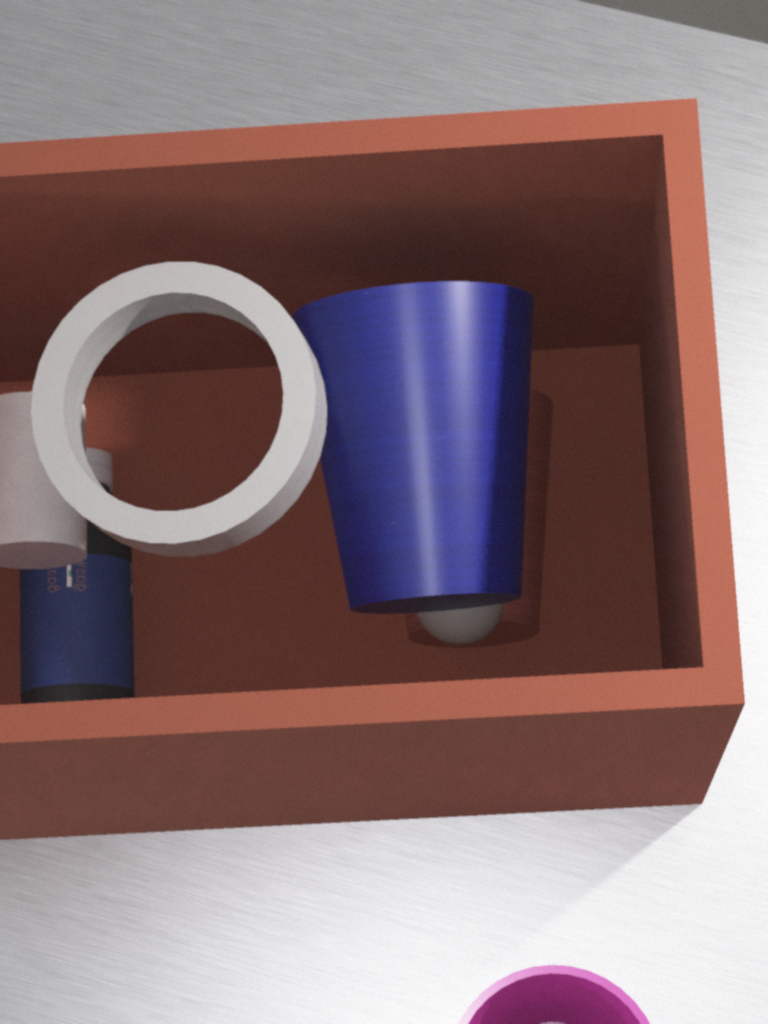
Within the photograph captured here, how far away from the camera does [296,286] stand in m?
0.954

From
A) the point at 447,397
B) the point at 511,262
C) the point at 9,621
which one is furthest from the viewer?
the point at 9,621

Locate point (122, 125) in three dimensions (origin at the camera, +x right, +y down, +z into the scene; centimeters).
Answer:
(-11.1, -16.3, 107.9)

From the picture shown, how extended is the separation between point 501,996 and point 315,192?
286 mm

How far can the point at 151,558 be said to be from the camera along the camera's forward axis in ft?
3.373

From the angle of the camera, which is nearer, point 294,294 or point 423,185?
point 423,185

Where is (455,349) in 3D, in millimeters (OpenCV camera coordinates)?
(24, -55, 863)

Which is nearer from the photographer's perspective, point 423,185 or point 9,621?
point 423,185

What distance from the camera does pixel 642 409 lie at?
103.1 cm

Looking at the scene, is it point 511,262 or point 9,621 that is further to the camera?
point 9,621

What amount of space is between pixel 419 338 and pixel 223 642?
0.206m

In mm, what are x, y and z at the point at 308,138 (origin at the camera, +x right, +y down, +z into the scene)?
(-25, -122, 836)

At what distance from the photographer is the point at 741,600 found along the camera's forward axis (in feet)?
3.320

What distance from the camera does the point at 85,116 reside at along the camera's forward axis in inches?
42.58

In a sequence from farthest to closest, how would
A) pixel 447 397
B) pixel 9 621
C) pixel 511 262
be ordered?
pixel 9 621 → pixel 511 262 → pixel 447 397

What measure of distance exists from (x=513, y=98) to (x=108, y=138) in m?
0.278

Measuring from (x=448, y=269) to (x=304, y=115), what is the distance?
0.164 meters

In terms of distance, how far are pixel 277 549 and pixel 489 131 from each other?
0.822 feet

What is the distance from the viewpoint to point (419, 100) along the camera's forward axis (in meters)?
1.074

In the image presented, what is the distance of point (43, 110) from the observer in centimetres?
108.3

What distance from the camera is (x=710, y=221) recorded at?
1.053 meters

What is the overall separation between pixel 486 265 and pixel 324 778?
20.0cm

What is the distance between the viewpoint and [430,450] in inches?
33.88
